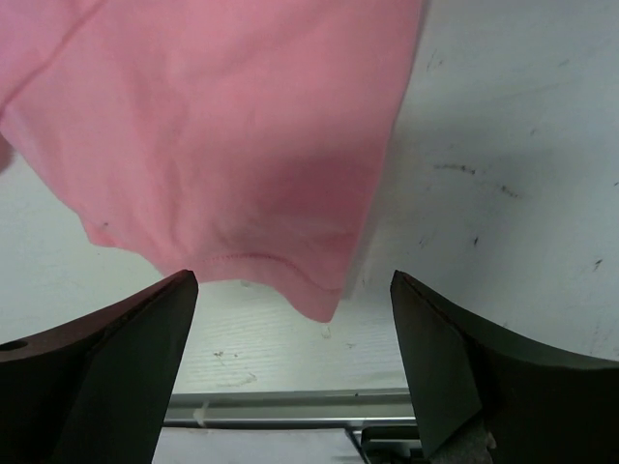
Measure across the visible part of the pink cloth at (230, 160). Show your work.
Real size ≈ 14.9 cm
Edge pixels: (28, 160), (382, 160)
Size in pixels = 382 - 28 = 354 px
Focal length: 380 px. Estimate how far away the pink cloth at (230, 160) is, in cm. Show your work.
Distance = focal length · real size / size in pixels = 380 · 14.9 / 354 = 16.0 cm
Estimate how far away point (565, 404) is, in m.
0.05
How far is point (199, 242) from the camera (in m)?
0.18
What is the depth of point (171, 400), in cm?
29.4
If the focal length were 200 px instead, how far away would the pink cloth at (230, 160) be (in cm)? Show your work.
Distance = focal length · real size / size in pixels = 200 · 14.9 / 354 = 8.4 cm
